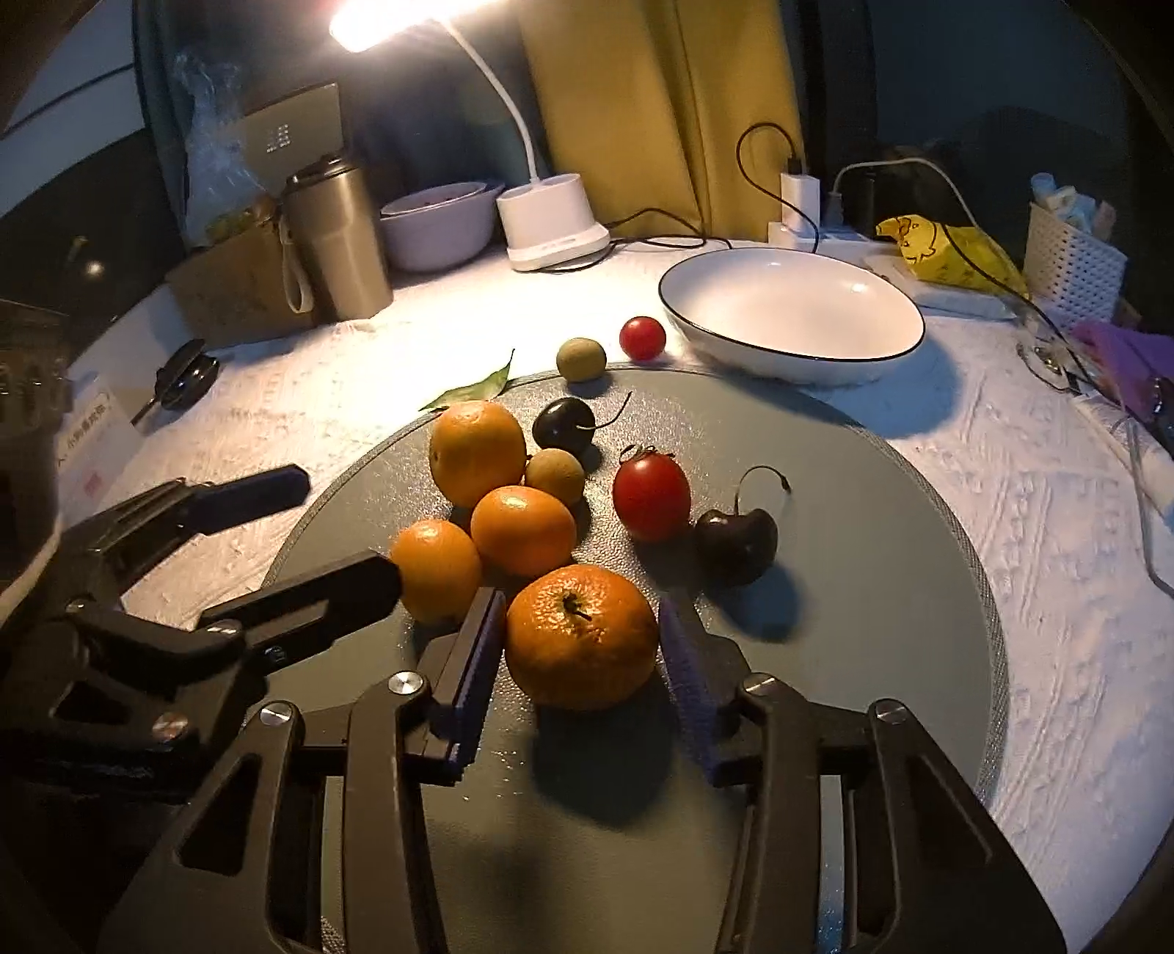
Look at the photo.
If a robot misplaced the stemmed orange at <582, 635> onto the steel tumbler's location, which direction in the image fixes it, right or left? Right.
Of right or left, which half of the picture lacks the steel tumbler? Right.
